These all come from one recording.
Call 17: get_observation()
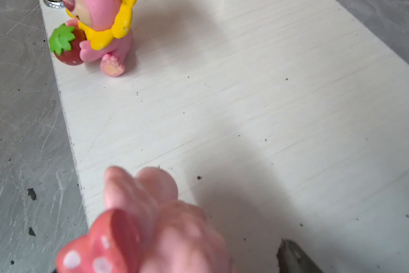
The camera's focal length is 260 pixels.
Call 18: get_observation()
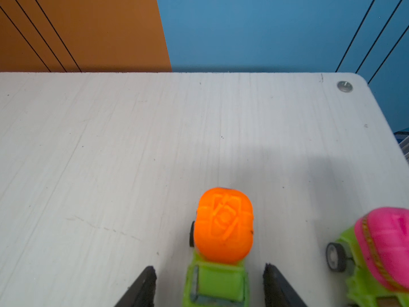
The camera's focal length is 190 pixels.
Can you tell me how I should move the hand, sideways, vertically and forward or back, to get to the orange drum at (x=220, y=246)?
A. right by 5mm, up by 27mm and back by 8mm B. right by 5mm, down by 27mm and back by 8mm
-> A.
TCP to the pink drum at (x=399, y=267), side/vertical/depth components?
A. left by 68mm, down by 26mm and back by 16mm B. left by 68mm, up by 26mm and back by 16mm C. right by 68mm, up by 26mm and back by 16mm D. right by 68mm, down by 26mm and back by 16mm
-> C.
